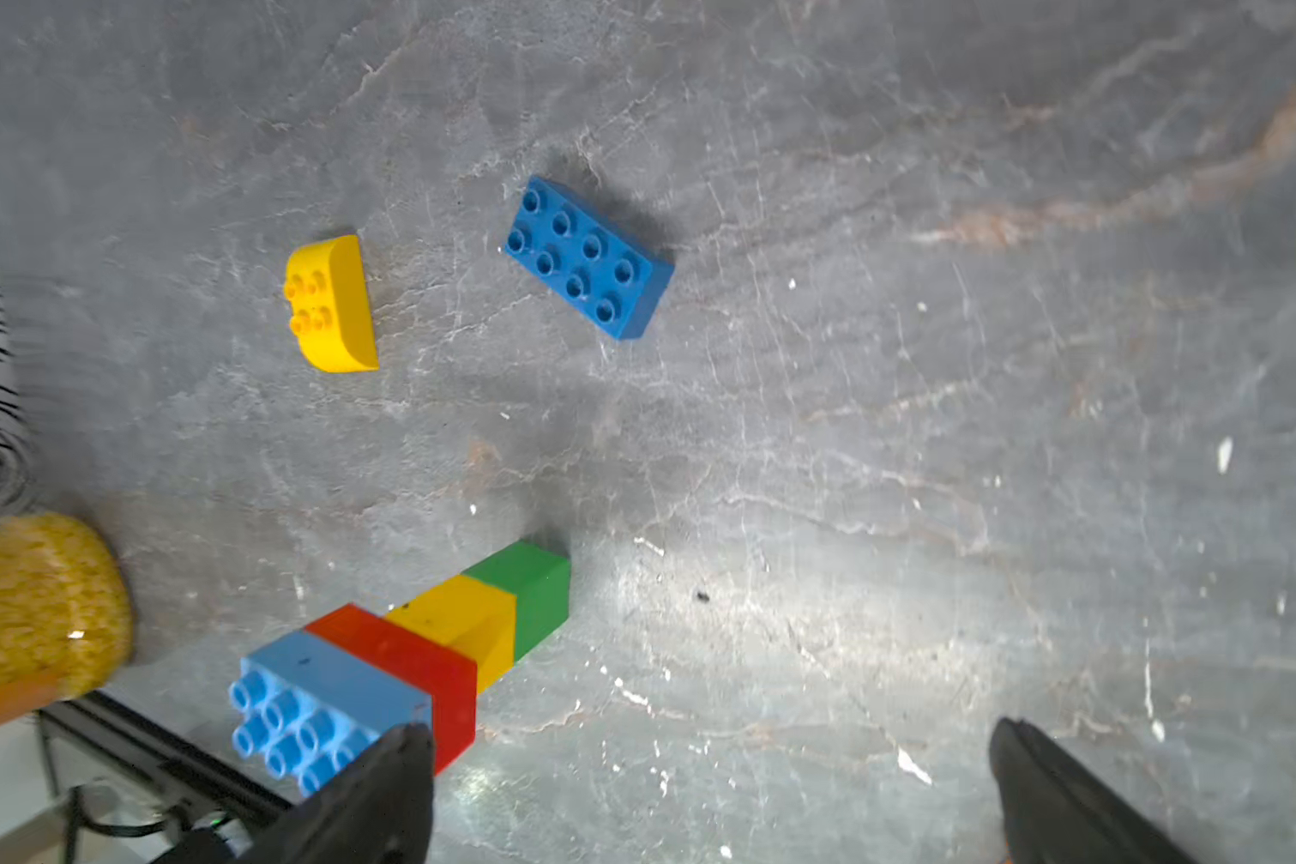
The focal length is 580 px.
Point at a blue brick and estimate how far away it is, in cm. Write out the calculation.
Pixel: (591, 264)
Edges: (518, 210), (654, 310)
Apparent size = sqrt((654 - 518)^2 + (310 - 210)^2) = 169 px
True size ≈ 6.7 cm
Depth = focal length * true size / apparent size = 580 * 6.7 / 169 = 23.0 cm
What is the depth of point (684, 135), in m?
0.222
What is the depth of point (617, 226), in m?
0.235
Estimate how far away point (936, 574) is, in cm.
21.3
